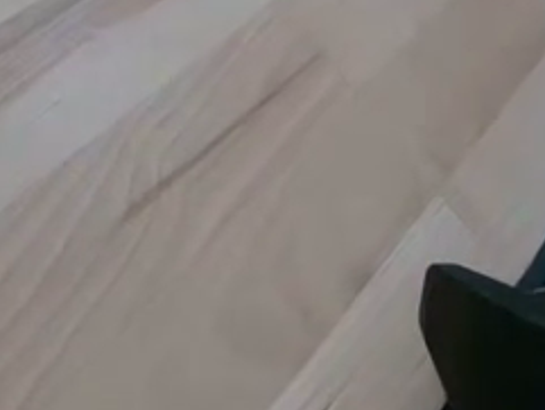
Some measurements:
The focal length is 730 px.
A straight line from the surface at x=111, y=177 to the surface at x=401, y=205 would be 11 cm long.
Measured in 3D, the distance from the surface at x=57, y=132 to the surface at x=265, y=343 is 9 cm.
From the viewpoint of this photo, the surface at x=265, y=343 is 23 cm away.
